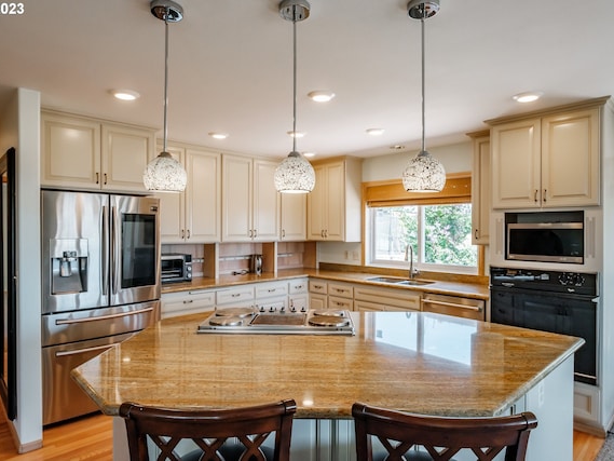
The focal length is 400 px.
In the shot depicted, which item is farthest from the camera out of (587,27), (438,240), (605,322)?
(438,240)

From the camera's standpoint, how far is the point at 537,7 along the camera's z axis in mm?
1551

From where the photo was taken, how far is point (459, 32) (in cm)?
176

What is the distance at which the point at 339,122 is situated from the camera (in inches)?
128

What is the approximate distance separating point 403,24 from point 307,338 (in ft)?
4.95

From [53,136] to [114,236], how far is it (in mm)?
835

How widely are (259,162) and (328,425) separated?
142 inches

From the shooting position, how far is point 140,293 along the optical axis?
3322 millimetres

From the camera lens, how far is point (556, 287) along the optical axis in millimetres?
2820

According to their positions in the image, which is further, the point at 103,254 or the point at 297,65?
the point at 103,254

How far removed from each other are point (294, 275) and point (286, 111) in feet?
7.27

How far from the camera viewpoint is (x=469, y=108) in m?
2.85

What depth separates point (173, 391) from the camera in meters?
1.34

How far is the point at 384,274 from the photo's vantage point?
469 centimetres

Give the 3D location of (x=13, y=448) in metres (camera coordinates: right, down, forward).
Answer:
(-1.94, 1.44, 2.71)

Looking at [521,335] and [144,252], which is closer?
[521,335]

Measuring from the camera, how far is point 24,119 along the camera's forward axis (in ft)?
8.46

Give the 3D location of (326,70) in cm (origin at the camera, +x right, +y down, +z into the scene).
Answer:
(11, -89, 220)

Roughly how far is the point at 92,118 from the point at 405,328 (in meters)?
2.78

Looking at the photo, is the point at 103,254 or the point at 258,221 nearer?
the point at 103,254

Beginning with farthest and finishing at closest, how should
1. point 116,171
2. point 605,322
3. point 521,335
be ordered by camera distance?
point 116,171, point 605,322, point 521,335

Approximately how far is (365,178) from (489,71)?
8.97ft

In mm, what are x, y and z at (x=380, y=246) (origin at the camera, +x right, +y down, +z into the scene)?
(910, 200, 4893)
